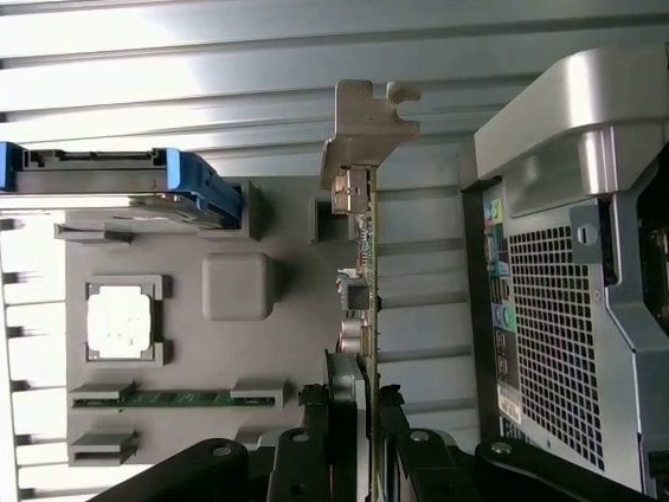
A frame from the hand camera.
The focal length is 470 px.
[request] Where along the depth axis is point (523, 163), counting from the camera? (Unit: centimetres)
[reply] 25.0 cm
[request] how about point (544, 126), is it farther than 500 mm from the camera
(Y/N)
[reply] N
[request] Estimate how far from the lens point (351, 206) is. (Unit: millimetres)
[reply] 160 mm
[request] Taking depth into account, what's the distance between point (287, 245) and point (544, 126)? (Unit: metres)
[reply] 0.193 m
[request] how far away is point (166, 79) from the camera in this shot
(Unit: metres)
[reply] 0.350 m
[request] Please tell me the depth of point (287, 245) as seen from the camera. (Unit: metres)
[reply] 0.341 m
